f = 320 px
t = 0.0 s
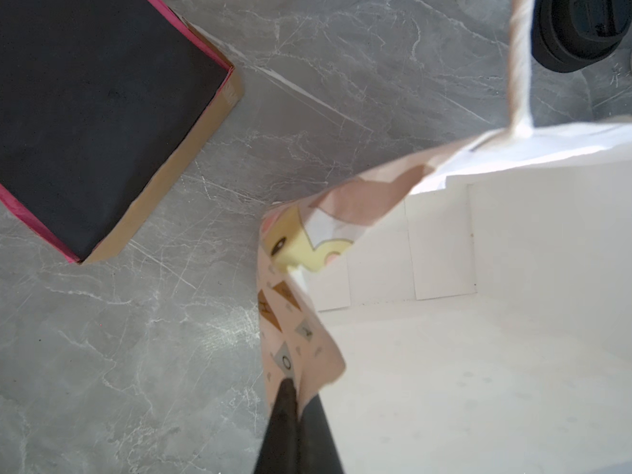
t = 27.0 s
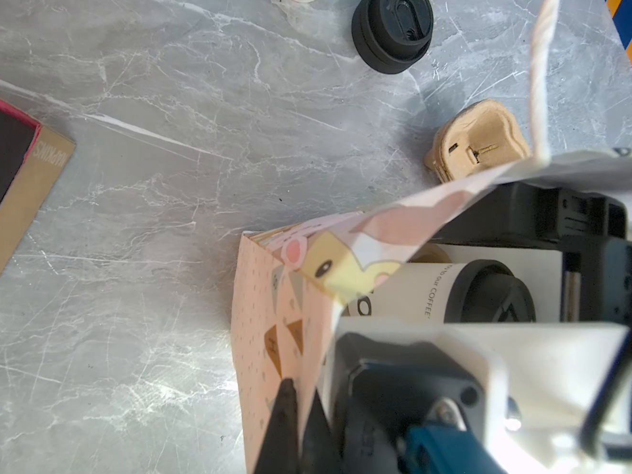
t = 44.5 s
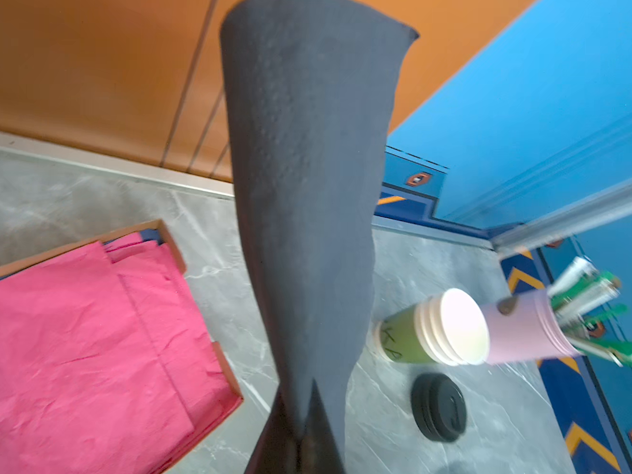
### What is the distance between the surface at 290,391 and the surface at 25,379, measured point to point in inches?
12.2 inches

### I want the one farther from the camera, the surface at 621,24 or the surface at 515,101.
The surface at 515,101

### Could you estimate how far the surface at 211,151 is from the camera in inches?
17.4 inches

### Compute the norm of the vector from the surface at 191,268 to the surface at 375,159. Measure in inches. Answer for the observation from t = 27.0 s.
8.9 inches

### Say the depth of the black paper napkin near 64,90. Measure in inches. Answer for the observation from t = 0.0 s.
10.1 inches

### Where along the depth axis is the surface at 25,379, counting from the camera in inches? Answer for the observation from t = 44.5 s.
10.4 inches

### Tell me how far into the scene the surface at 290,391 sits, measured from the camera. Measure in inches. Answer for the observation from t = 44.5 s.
3.2 inches

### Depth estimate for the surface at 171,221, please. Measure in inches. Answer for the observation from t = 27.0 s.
11.8 inches

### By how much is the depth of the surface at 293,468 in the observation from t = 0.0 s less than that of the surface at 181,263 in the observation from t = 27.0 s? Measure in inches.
9.3 inches

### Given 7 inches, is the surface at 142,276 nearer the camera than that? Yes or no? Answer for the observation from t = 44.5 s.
No

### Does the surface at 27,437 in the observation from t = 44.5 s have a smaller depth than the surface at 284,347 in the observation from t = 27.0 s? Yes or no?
No

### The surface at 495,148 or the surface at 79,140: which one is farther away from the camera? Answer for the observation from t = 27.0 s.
The surface at 495,148

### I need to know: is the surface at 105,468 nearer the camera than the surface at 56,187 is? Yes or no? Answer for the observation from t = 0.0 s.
No

